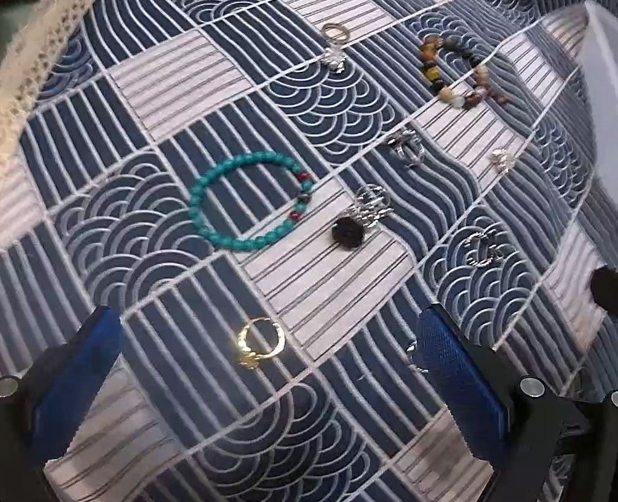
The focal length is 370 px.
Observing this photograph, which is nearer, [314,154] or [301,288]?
[301,288]

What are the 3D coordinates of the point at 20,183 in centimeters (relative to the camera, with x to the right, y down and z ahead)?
(-16.8, -3.5, 16.8)

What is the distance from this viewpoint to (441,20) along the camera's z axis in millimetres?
281

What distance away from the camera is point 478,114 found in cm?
25.2

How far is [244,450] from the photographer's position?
16.0 cm

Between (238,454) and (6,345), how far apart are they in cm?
13.2

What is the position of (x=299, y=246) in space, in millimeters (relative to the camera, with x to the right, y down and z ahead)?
(-5, -2, 193)

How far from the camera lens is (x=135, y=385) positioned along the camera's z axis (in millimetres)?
157

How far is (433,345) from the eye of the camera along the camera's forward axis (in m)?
0.111

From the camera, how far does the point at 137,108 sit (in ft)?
0.647

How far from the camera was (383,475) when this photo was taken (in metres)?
0.170

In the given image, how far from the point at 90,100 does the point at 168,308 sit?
142mm

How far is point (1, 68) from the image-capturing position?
15.2 cm

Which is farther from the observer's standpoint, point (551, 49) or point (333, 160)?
point (551, 49)

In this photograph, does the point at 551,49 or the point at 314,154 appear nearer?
the point at 314,154

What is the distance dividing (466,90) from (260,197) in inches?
7.44

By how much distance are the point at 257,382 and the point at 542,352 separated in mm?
181
